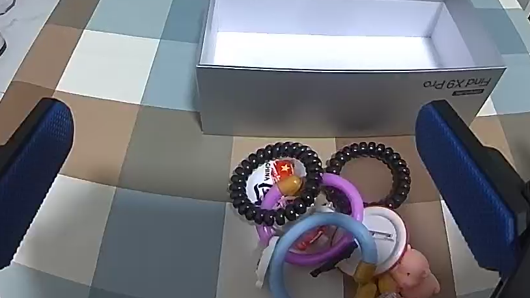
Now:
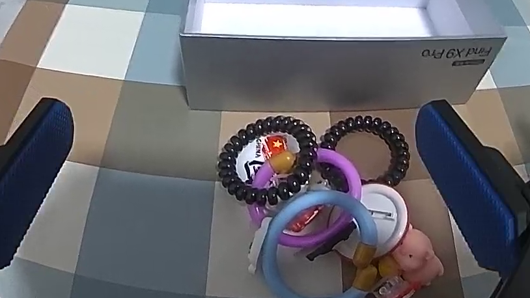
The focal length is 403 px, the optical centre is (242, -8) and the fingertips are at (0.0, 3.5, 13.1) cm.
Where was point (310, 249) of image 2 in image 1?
[314, 266]
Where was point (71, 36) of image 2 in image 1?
[89, 60]
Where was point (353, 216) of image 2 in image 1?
[355, 236]
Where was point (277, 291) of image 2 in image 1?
out of view
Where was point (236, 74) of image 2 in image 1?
[247, 102]
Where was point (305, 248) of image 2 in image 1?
[310, 265]
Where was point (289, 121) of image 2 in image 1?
[297, 147]
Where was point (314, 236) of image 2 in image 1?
[318, 254]
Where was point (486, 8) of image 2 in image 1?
[489, 36]
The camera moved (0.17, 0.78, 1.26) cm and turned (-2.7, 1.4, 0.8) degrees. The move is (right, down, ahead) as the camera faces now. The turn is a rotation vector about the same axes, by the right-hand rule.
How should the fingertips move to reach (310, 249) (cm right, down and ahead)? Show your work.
Same point in image 1: (314, 266)
Lens distortion: too large to triangulate
Depth by eye ≈ 16.6 cm
Right of the camera ≈ 3.3 cm
Down from the camera ≈ 12.6 cm
From the fingertips = (right, down, depth) - fingertips = (3.3, 12.6, 16.6) - (0.0, 3.5, 13.1) = (3.3, 9.1, 3.5) cm
Would the fingertips close on that exact spot? no
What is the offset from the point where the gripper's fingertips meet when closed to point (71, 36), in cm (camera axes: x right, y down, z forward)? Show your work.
Same point in image 1: (89, 60)
Lens distortion: too large to triangulate
Depth by eye ≈ 26.8 cm
Right of the camera ≈ -12.2 cm
Down from the camera ≈ 3.1 cm
From the fingertips = (right, down, depth) - fingertips = (-12.2, 3.1, 26.8) - (0.0, 3.5, 13.1) = (-12.2, -0.4, 13.7) cm
Would the fingertips close on that exact spot? no
